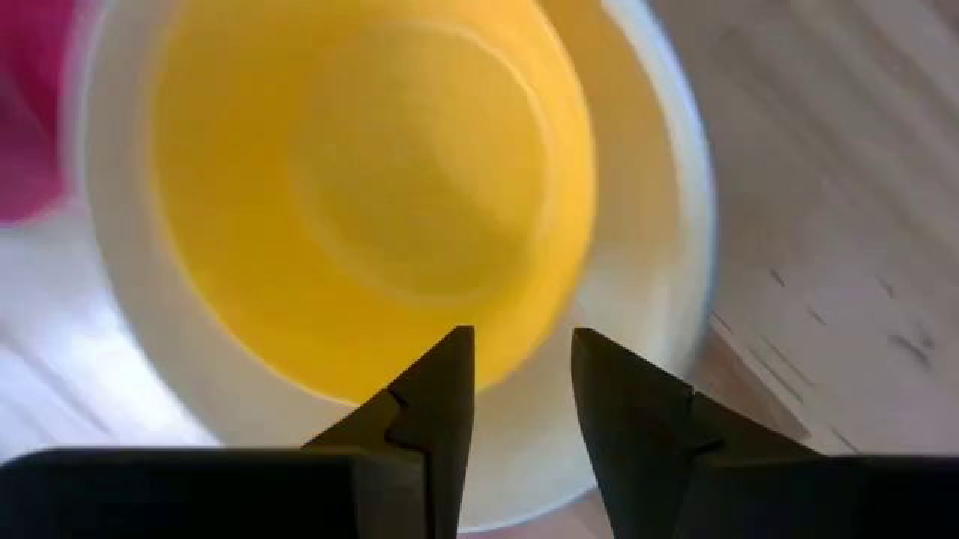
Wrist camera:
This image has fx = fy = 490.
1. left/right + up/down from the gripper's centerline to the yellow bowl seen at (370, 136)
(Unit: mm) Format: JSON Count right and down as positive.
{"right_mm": -47, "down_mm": -43}
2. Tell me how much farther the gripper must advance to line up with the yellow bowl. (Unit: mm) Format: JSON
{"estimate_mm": 67}
